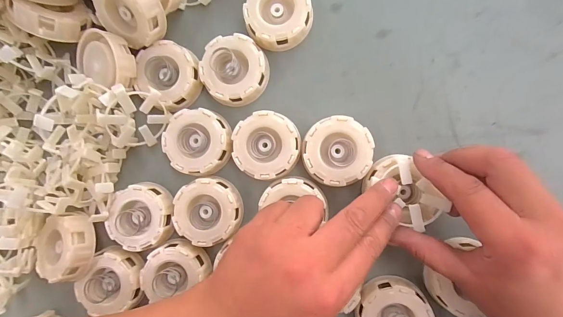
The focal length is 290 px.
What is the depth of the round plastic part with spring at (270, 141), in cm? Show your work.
Opposite edges: (266, 110), (266, 180)
Actual span ≈ 6.5 cm
Span in the image = 180 − 110 = 70 px
Distance from the camera = focal length × actual span / span in the image = 290 × 6.5 / 70 = 26.9 cm
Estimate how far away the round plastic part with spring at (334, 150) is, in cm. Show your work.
Opposite edges: (301, 150), (373, 150)
Actual span ≈ 6.5 cm
Span in the image = 373 − 301 = 72 px
Distance from the camera = focal length × actual span / span in the image = 290 × 6.5 / 72 = 26.2 cm
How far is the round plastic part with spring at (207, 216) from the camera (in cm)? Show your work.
Opposite edges: (173, 211), (243, 211)
Actual span ≈ 6.5 cm
Span in the image = 243 − 173 = 70 px
Distance from the camera = focal length × actual span / span in the image = 290 × 6.5 / 70 = 26.9 cm
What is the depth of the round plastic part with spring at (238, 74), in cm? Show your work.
Opposite edges: (234, 33), (233, 106)
Actual span ≈ 6.8 cm
Span in the image = √((234 − 233)² + (106 − 33)²) = 73 px
Distance from the camera = focal length × actual span / span in the image = 290 × 6.8 / 73 = 27.0 cm
